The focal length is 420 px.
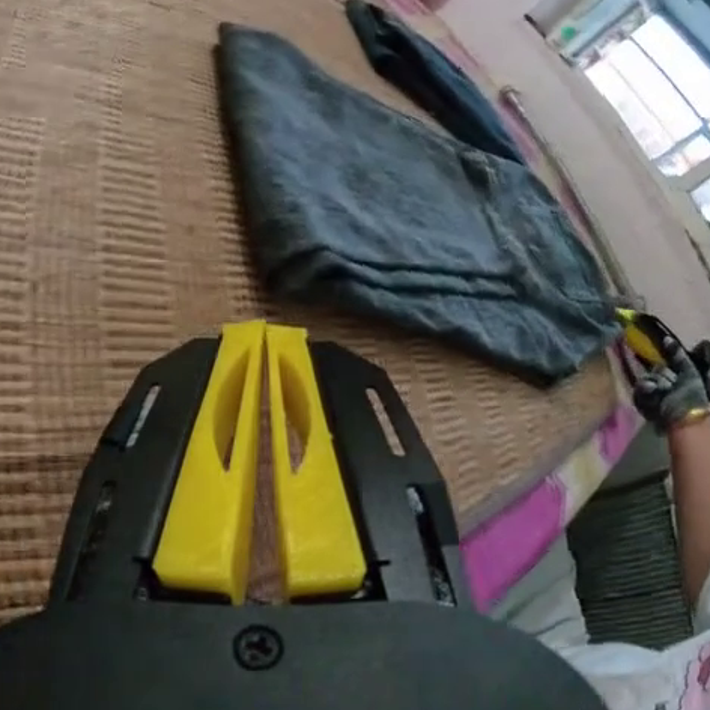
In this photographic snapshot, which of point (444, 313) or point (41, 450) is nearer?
point (41, 450)

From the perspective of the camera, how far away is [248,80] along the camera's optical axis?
10.88 inches

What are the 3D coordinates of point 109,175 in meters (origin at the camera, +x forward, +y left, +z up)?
(0.178, 0.122, 0.091)

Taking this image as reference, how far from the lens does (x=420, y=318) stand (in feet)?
0.964

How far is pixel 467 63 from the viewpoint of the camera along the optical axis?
4.209 ft

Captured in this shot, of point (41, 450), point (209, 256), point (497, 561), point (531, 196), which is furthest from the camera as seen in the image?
point (531, 196)

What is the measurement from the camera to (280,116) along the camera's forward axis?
0.931 feet

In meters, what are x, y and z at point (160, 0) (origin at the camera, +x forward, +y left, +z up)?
(0.264, 0.157, 0.312)

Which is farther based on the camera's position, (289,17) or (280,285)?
(289,17)

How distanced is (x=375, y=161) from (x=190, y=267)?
23.1cm

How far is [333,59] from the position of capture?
43.3 centimetres

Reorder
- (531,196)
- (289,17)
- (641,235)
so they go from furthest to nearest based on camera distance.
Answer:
1. (641,235)
2. (531,196)
3. (289,17)

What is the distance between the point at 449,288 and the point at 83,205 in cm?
27.1

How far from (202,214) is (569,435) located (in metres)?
0.440

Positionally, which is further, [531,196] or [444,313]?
[531,196]

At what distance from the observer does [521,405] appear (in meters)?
0.389

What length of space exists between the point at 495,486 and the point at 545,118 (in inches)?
60.21

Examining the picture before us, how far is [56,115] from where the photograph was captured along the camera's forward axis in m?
0.164

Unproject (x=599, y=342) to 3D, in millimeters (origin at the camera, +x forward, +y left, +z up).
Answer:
(581, -362, 13)

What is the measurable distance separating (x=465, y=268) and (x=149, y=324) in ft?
0.948

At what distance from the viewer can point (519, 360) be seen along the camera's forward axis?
0.396 meters

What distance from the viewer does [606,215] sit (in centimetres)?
125.7

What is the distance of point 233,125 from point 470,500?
304 mm
